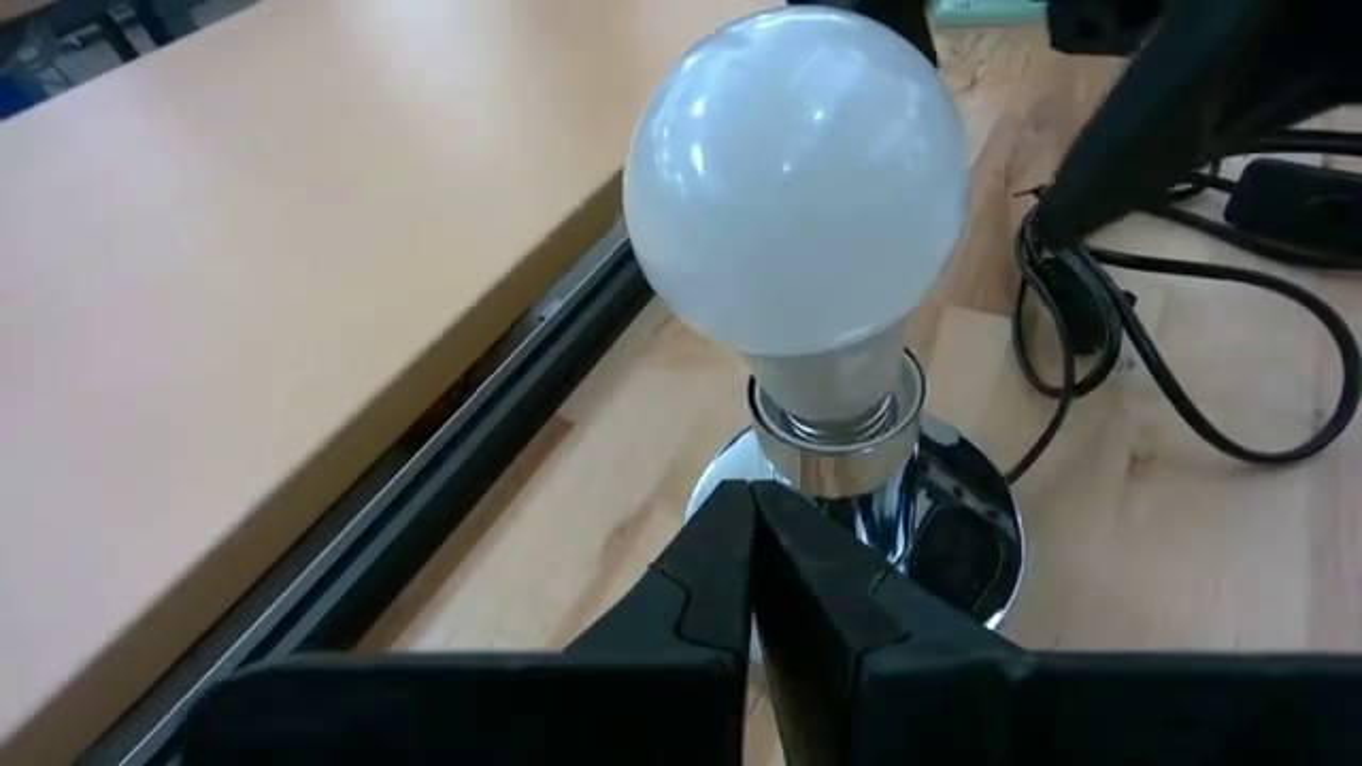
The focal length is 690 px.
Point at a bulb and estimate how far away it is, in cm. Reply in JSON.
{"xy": [796, 167], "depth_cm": 9.2}
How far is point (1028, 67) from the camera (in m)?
0.405
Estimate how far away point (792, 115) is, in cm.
9.2
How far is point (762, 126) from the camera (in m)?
0.093
